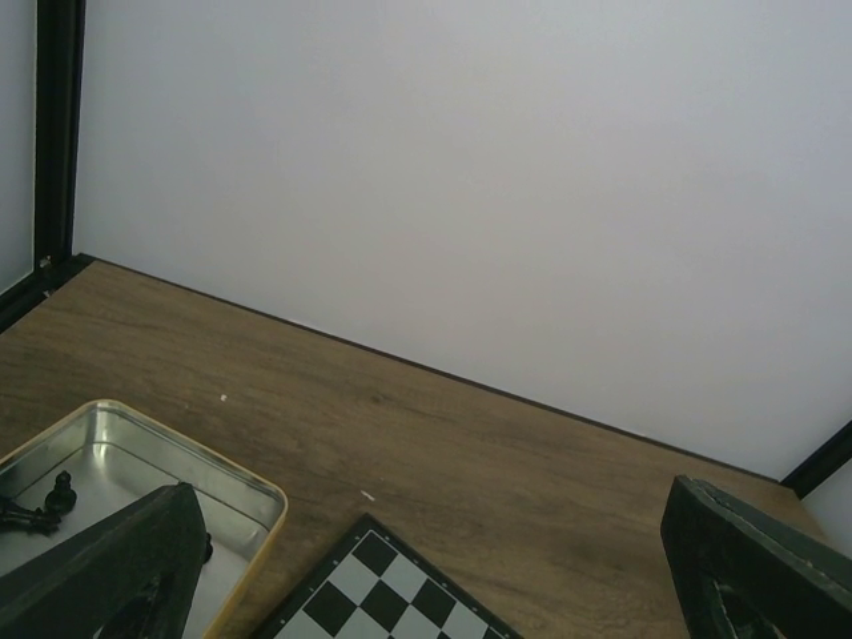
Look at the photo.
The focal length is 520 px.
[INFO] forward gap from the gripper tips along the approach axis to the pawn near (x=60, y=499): 0.222 m
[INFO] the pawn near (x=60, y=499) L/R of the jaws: Left
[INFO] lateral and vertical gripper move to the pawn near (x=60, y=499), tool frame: Left 0.278 m, down 0.210 m
